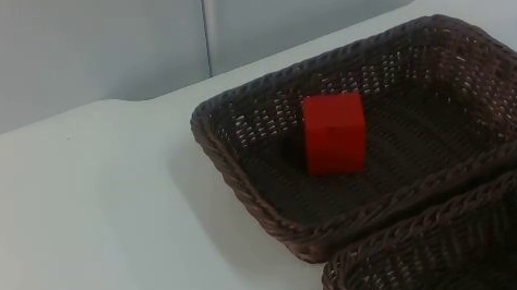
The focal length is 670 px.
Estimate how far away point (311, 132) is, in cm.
55.7
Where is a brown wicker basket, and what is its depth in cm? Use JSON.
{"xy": [454, 103], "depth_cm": 63.9}
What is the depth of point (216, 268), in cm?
55.8
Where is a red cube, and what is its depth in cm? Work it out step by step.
Location: (333, 117)
Edges: (332, 95), (338, 172)
Apparent size = sqrt((338 - 332)^2 + (172 - 95)^2) = 77 px
True size ≈ 6.7 cm
Distance from the camera = focal length * true size / apparent size = 670 * 6.7 / 77 = 58.3 cm
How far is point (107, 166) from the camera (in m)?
0.656
